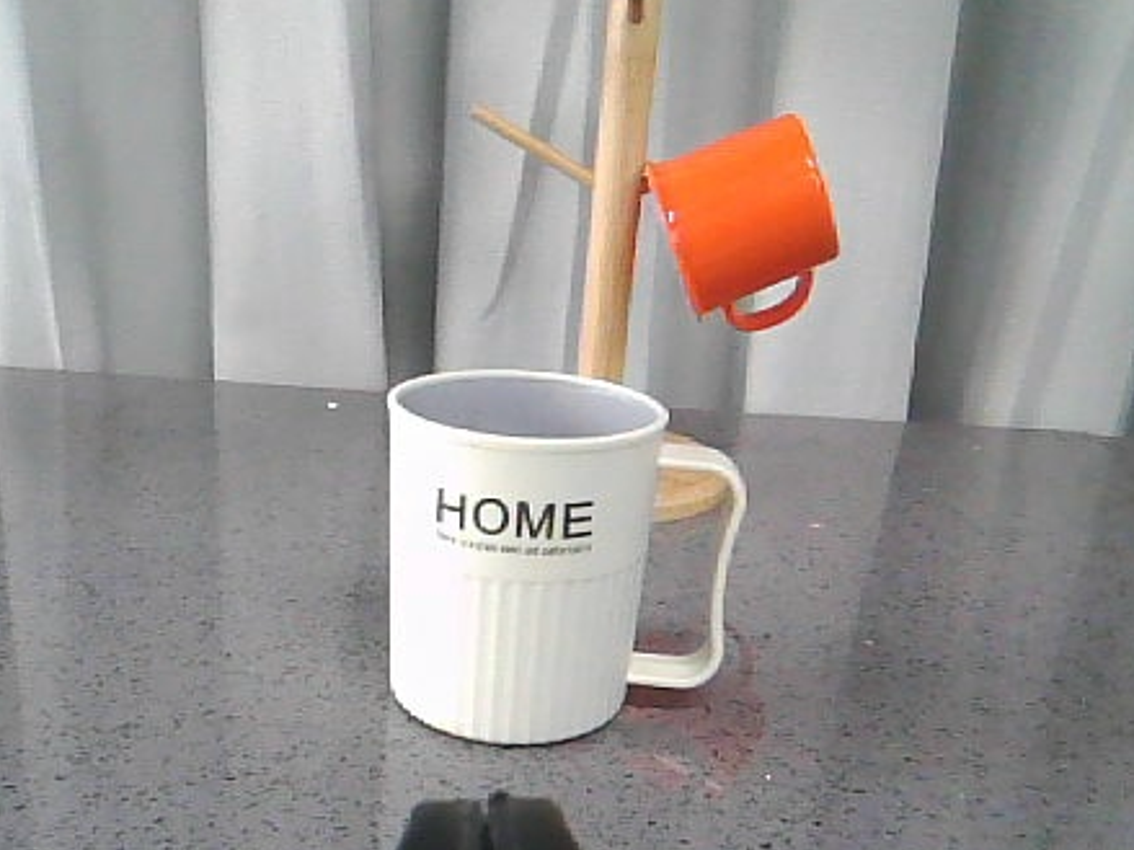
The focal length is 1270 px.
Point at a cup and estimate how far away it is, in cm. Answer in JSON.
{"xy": [525, 471], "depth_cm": 34.1}
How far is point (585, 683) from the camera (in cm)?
37.7
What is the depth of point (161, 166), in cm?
75.2
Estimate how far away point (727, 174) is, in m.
0.54
